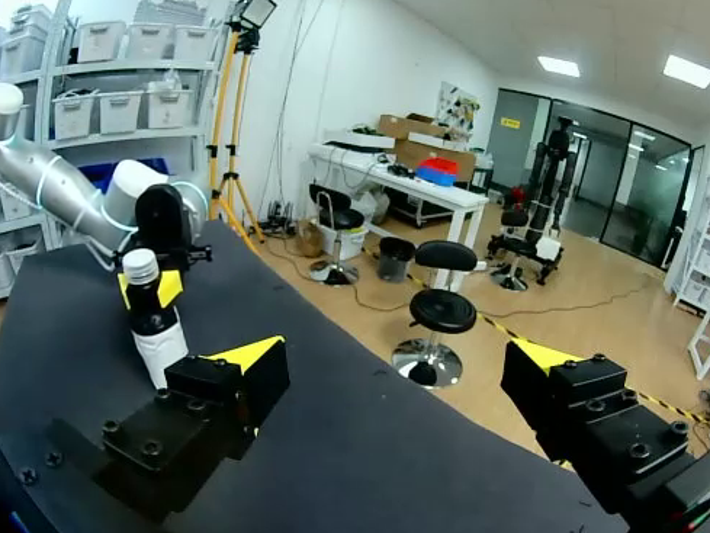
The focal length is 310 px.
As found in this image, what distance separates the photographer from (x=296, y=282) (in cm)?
199.2

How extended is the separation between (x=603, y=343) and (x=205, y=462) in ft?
7.657

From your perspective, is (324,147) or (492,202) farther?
(492,202)

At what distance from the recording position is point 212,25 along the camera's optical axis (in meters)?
1.461

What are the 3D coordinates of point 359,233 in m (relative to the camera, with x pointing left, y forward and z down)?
(-0.031, 2.244, -0.245)

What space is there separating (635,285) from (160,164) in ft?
15.142

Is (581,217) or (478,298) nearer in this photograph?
(478,298)

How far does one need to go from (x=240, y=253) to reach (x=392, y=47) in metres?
2.921

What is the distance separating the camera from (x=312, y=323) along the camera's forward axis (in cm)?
52.9

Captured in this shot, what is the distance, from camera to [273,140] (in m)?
2.327

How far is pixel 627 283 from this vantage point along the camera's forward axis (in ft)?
7.841

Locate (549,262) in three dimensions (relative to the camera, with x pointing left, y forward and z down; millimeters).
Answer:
(-1687, 2287, -13)

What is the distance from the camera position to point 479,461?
299mm

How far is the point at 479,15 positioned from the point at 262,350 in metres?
3.452

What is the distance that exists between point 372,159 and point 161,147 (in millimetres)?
1568

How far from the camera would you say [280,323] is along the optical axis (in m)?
0.516

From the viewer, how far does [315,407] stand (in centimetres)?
37.0

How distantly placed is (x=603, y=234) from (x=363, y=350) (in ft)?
15.541

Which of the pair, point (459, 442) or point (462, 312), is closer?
point (459, 442)

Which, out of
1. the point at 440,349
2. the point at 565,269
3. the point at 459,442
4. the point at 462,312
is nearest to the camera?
the point at 459,442

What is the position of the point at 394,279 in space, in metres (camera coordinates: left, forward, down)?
(-0.272, 2.125, 0.092)

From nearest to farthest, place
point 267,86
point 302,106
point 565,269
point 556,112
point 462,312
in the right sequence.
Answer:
point 462,312
point 267,86
point 302,106
point 565,269
point 556,112

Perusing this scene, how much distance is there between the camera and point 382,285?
2080 millimetres
